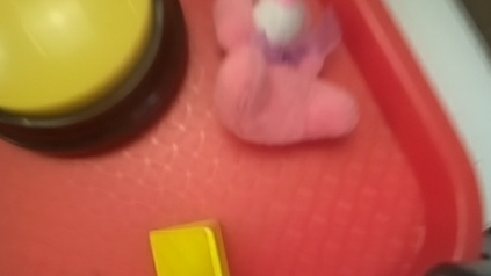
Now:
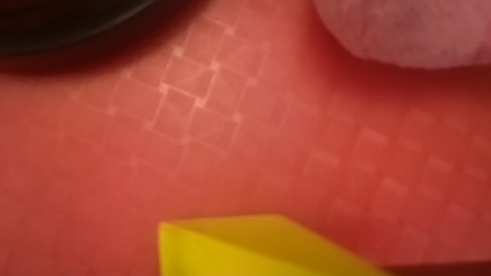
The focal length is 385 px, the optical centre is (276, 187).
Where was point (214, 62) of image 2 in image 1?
[174, 144]
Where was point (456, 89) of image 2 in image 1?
[311, 149]
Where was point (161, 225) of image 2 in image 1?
[151, 233]
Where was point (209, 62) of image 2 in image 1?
[171, 145]
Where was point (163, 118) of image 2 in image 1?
[147, 177]
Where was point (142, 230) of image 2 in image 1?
[138, 239]
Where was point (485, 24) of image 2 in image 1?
[301, 124]
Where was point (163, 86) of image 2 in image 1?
[147, 159]
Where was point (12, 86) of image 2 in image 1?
[62, 164]
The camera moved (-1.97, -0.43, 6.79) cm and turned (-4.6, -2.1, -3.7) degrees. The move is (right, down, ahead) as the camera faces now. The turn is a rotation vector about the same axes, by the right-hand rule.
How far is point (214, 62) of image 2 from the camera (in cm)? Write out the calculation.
In image 1: (174, 144)
Lens distortion: small
Corrected for the turn = (174, 144) rotated by (4.6, 2.1, 3.7) degrees = (192, 107)
Shift in y = 107 − 62 = 45 px
Pixels from centre = 107 − 187 = -80 px
Depth = (focal length × move down − pixels from centre × move ahead) / shift = (385 × (-0.43) − (-80) × 6.79) / 45 = (-165.55 − (-543.2)) / 45 = 377.65 / 45 = 8.4 cm
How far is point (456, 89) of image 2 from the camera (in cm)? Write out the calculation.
In image 1: (311, 149)
Lens distortion: small
Corrected for the turn = (311, 149) rotated by (4.6, 2.1, 3.7) degrees = (329, 120)
Shift in x = 329 − 456 = -127 px
Pixels from centre = 329 − 276 = 53 px
Depth = (focal length × move right − pixels from centre × move ahead) / shift = (385 × (-1.97) − 53 × 6.79) / (-127) = (-758.45 − 359.87) / (-127) = -1118.32 / (-127) = 8.8 cm
